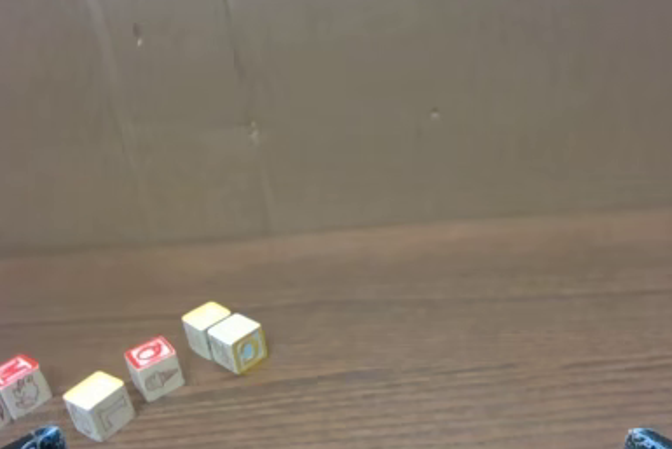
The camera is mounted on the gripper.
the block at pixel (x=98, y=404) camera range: 37 cm
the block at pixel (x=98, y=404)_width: 4 cm
